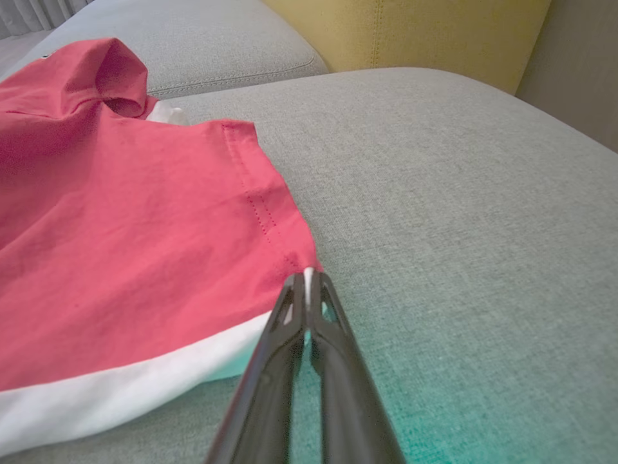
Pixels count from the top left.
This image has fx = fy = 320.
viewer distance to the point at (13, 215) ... 0.149 meters
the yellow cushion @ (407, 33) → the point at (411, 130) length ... 0.297 meters
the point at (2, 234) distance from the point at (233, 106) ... 0.194 meters
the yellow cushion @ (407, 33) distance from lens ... 0.451 meters
